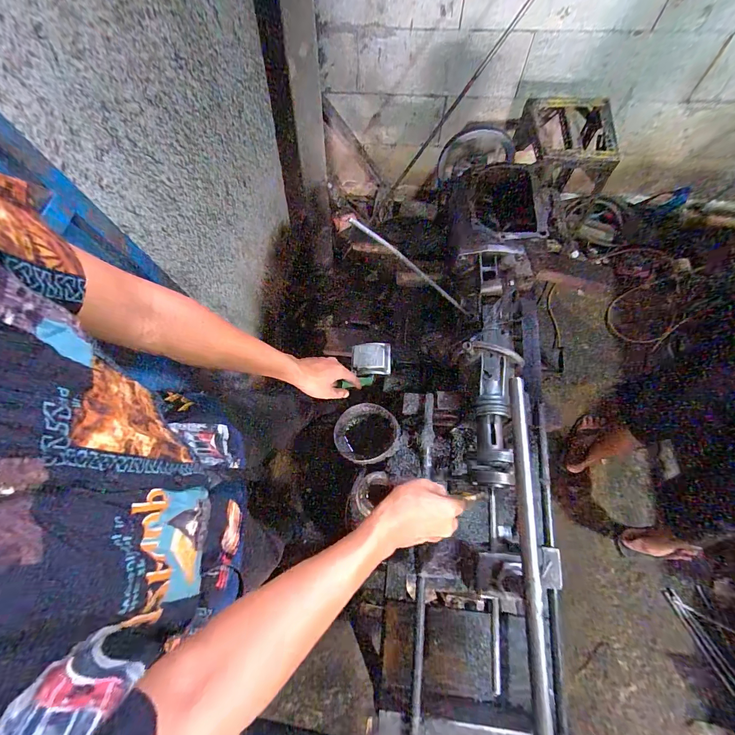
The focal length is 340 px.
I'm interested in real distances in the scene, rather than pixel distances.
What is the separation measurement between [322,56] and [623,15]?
943 millimetres

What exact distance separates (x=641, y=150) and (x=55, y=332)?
1966mm

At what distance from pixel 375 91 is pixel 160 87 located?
0.838 m

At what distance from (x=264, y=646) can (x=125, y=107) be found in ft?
3.018

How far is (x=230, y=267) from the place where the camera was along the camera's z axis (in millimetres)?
1108

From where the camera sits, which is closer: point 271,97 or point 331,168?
point 271,97

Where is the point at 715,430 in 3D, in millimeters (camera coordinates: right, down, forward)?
(1162, 210, 1139)

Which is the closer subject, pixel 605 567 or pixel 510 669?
pixel 510 669

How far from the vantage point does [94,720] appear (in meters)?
0.195

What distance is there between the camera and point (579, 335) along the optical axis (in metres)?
1.509

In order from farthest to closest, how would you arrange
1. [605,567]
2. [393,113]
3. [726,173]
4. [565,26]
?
[726,173], [393,113], [605,567], [565,26]

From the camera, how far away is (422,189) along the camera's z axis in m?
1.546

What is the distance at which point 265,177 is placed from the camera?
1256 millimetres

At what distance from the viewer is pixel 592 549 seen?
46.61 inches

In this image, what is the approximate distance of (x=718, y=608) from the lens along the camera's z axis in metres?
1.070

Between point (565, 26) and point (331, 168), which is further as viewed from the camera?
point (331, 168)

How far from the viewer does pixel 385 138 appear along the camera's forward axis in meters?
1.394

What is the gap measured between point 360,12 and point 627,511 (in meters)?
1.898

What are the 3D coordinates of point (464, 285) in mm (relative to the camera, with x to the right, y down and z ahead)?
(189, -159, 666)

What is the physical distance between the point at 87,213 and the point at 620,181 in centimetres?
199.7

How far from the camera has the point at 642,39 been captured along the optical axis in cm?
104.9

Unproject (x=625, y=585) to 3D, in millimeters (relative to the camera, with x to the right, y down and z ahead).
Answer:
(881, 745, 1163)

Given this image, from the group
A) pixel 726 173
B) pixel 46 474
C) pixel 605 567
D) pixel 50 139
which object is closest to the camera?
pixel 46 474
